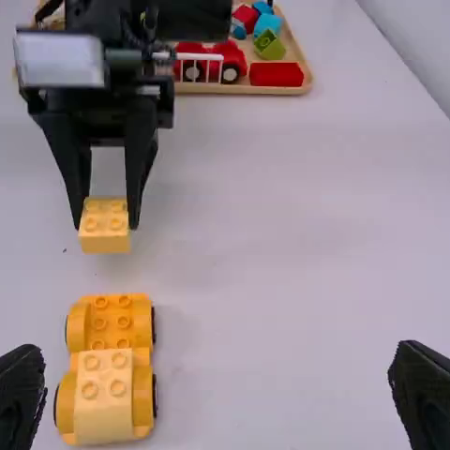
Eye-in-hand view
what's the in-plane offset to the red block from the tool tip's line 74 mm right, 44 mm up
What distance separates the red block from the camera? around 465 mm
